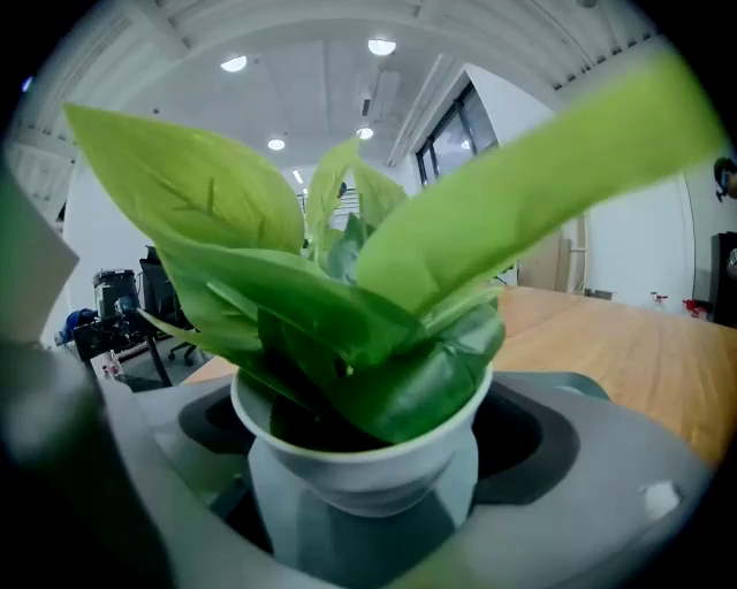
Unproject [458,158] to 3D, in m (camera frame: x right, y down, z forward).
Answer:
(2.248, -3.305, 3.362)

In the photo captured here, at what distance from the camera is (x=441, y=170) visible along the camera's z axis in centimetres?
415.9

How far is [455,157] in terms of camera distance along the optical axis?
3469 millimetres

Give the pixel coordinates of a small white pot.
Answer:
(358, 469)

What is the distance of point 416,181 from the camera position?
5163mm

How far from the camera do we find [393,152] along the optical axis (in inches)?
203.91

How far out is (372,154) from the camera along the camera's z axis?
17.877 ft

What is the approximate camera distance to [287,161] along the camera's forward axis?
4.981 m

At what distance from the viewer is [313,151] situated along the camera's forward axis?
483.9cm

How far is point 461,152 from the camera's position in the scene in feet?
10.605

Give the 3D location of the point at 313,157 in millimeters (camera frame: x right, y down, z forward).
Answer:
(-1877, -4733, 5038)
